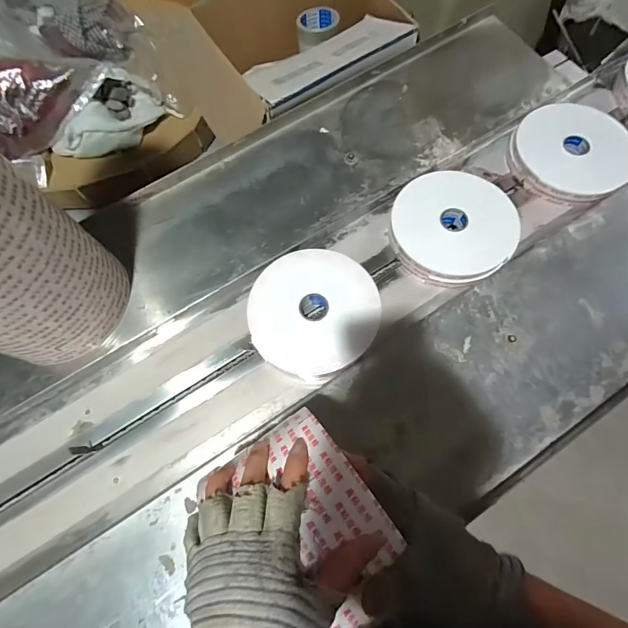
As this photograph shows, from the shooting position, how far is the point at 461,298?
0.522 metres

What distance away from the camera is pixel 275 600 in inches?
8.97

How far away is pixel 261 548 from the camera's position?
24.3 centimetres

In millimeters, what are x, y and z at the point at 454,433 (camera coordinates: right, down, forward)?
(173, 147, 462)

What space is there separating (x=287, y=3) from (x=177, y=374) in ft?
2.556

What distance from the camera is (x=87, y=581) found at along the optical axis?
0.412 m

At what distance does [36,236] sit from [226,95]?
448mm

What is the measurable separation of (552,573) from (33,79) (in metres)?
1.871

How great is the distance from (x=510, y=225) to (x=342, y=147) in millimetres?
291

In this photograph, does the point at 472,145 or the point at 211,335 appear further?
the point at 472,145

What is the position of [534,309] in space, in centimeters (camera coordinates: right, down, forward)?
(30.1, -0.6, 51.0)

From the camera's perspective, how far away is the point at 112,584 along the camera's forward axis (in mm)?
413

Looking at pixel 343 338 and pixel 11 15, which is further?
pixel 11 15

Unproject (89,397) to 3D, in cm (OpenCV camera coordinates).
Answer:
(-30.6, 11.4, 51.0)

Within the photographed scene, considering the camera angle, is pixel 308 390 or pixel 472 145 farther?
pixel 472 145

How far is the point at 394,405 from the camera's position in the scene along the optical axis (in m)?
0.475

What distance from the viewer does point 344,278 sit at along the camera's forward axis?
52.8 cm

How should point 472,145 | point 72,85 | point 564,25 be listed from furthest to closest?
point 72,85 → point 564,25 → point 472,145

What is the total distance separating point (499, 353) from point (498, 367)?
0.019 meters

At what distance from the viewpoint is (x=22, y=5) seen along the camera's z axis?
0.954m

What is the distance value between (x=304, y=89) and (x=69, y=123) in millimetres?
574

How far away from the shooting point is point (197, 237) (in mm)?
568

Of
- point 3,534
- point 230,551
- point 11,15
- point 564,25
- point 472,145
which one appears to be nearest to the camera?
point 230,551
